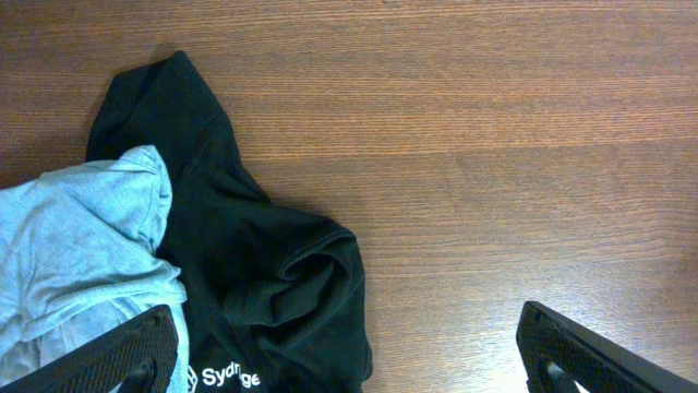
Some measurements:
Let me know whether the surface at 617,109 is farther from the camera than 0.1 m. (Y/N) Y
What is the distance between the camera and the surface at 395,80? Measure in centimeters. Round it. 30 cm
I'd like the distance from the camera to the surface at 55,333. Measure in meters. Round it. 0.25 m
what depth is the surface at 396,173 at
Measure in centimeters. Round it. 30 cm
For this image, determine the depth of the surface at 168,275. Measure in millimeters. 245 mm
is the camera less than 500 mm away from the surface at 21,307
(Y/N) Y
